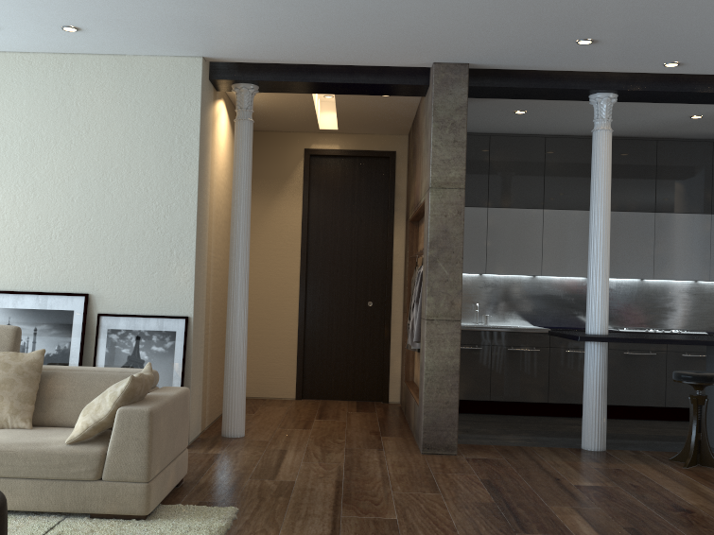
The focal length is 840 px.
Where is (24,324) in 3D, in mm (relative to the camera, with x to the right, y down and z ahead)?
(-2548, 438, 6341)

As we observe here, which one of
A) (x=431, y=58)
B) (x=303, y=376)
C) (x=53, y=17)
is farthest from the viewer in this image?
(x=303, y=376)

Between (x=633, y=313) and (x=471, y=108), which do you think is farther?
(x=633, y=313)

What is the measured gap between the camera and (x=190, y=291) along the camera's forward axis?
641cm

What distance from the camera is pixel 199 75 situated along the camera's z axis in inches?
255

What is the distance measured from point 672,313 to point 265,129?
4990mm

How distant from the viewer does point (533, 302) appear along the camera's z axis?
9.47 m

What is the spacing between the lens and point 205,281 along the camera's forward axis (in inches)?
271

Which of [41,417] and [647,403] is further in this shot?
[647,403]

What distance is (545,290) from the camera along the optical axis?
9483 mm

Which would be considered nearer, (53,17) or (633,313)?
(53,17)

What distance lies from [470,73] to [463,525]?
3758 millimetres

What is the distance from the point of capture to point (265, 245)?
30.7 ft

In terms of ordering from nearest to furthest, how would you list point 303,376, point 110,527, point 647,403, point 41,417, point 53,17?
point 110,527 < point 41,417 < point 53,17 < point 647,403 < point 303,376

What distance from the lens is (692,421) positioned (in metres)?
6.39

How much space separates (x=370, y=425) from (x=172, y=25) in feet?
12.8

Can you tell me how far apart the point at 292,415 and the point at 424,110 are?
3.16m

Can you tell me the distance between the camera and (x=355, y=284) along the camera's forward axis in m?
9.44

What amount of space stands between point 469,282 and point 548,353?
1.29m

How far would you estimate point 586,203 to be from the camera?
9145 millimetres

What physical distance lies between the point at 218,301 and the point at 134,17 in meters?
2.83

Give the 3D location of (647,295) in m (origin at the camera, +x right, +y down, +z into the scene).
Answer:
(3.25, 0.31, 9.49)

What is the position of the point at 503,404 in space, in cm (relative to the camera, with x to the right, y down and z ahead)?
(151, 141, 867)
